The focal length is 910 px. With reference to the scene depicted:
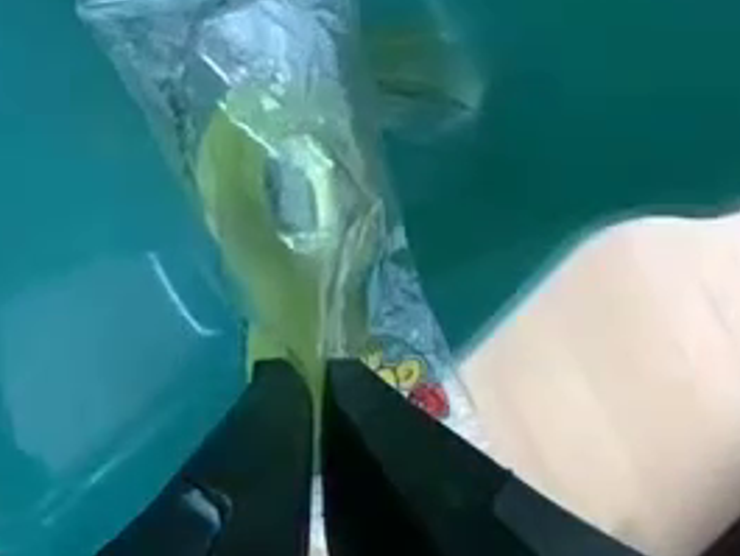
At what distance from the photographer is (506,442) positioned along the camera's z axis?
254 mm

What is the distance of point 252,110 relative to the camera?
10.6 cm

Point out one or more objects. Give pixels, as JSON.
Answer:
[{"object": "clear-wrapped green sweet", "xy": [286, 146]}]

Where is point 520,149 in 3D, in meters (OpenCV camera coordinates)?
(0.033, -0.029, 0.212)

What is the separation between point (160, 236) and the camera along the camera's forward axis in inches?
7.76

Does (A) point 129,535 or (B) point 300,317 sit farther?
(B) point 300,317

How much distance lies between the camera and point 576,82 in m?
0.20

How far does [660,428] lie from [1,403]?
0.18m

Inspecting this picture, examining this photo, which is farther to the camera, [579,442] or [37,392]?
[579,442]

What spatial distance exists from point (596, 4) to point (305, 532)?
0.15m

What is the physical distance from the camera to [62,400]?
0.635ft

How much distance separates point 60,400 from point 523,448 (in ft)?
0.42

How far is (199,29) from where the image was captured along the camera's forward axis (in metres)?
0.10

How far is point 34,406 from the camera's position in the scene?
0.19m

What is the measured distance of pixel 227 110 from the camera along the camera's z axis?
105 millimetres

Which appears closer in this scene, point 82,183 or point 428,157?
point 82,183

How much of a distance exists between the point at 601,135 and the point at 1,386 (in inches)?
5.41

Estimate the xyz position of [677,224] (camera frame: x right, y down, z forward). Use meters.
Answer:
(0.084, -0.015, 0.266)
